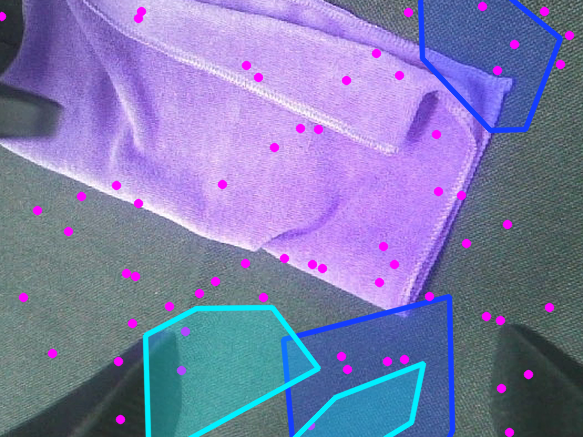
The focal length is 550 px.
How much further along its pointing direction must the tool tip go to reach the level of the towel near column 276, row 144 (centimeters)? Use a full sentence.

The remaining forward travel before the fingers are even with the towel near column 276, row 144 is 21.3 cm.

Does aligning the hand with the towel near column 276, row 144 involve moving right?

no

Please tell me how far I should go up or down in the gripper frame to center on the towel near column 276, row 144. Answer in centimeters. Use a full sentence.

In tool coordinates, the vertical delta from the gripper's pointing axis to the towel near column 276, row 144 is 1.0 cm up.

